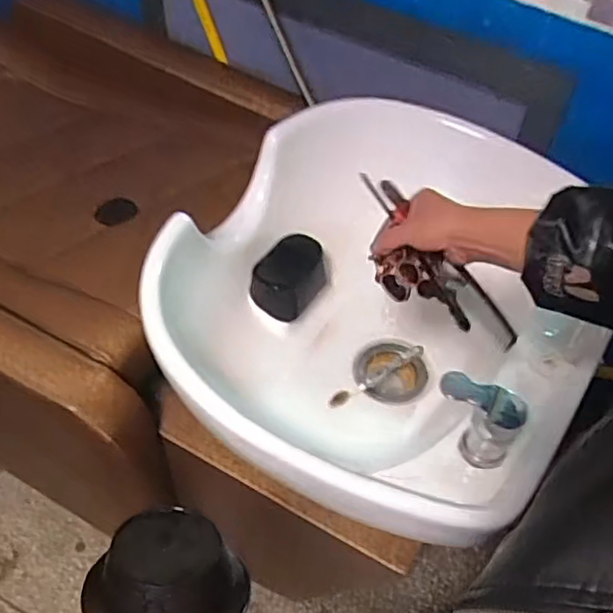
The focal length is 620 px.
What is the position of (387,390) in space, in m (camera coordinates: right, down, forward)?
(0.121, 0.131, 0.922)

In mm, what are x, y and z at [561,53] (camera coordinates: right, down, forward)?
(337, -320, 912)

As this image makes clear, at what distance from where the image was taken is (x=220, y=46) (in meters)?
1.18

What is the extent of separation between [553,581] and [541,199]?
0.81 metres

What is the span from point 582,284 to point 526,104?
0.52 metres

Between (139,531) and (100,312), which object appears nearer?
(139,531)

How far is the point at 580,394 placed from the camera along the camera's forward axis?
69.2 cm

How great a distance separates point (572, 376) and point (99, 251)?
65.0 centimetres

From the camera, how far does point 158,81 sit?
3.832ft

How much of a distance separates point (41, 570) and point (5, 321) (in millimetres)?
699

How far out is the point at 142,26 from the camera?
1.24 meters

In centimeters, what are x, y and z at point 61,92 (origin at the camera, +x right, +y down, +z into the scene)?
(-44.3, -36.7, 123.2)

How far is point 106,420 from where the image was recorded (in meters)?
0.74

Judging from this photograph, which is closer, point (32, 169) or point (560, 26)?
point (560, 26)

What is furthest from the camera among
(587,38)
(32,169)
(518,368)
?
(32,169)

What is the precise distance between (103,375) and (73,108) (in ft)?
2.03

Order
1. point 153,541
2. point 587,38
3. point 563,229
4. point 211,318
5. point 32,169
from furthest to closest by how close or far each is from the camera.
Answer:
1. point 32,169
2. point 587,38
3. point 211,318
4. point 563,229
5. point 153,541

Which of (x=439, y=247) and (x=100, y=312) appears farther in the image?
(x=100, y=312)

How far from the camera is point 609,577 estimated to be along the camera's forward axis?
0.23 meters

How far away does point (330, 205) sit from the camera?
96.1 centimetres

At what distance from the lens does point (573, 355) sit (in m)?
0.71

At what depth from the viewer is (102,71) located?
3.956 ft

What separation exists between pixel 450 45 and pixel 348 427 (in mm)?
571
